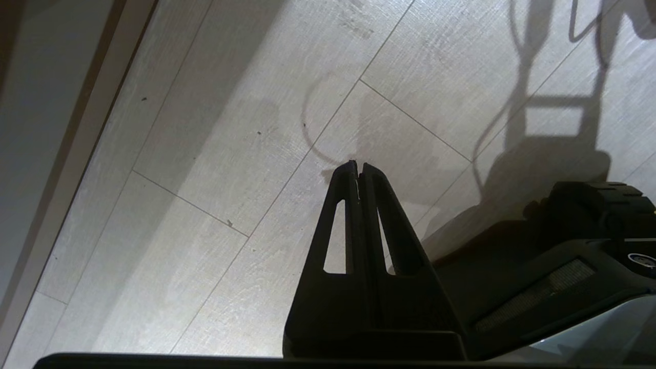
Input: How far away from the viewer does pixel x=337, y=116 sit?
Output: 17.5 in
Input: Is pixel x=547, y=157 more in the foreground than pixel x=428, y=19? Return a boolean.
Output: False
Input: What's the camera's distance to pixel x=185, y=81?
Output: 16.9 in
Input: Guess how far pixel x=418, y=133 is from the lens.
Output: 17.8 in
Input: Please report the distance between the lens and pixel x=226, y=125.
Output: 17.8 in
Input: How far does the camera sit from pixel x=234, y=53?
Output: 16.3 in
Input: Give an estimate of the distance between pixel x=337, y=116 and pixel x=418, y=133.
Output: 4.4 in
